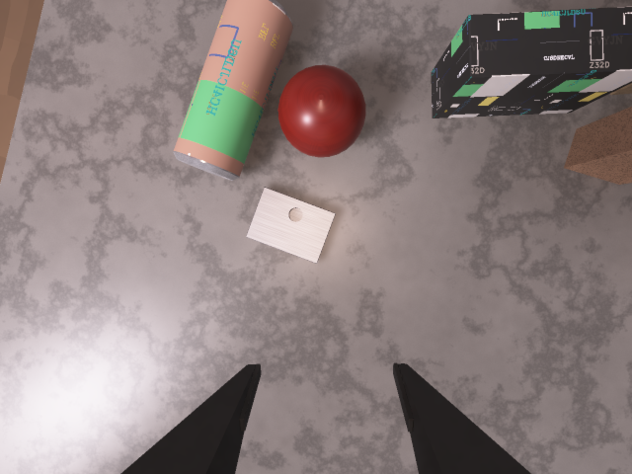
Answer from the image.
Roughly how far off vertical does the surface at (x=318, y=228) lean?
90 degrees
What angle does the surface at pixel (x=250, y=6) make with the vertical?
89 degrees
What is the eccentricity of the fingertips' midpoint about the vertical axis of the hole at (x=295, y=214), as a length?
74 mm
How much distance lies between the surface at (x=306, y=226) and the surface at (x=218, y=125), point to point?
104 mm
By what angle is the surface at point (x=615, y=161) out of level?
90 degrees
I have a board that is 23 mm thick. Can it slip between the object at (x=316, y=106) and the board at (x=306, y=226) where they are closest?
yep
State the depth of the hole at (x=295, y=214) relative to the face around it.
7 mm
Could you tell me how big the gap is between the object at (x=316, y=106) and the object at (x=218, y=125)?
13 mm
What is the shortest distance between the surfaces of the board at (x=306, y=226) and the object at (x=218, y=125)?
22 mm
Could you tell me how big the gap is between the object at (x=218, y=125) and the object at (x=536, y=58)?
117 mm
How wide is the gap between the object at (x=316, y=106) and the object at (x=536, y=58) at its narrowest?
60 mm
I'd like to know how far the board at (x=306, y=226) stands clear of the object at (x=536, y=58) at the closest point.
114 mm
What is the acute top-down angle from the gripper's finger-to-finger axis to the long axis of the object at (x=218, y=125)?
69 degrees
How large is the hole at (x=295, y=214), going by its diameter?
12 mm
